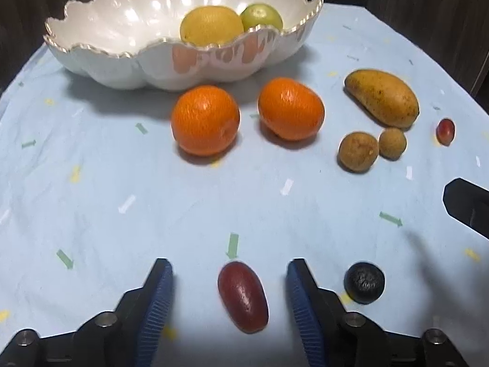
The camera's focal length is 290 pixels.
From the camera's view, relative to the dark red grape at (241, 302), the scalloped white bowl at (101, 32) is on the left.
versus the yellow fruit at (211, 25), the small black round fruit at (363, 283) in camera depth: closer
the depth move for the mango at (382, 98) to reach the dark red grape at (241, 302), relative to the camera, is closer
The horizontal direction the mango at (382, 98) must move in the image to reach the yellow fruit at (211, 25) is left.
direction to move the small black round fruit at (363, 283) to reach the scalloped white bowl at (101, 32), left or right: left
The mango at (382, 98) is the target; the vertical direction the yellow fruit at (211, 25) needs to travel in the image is down.
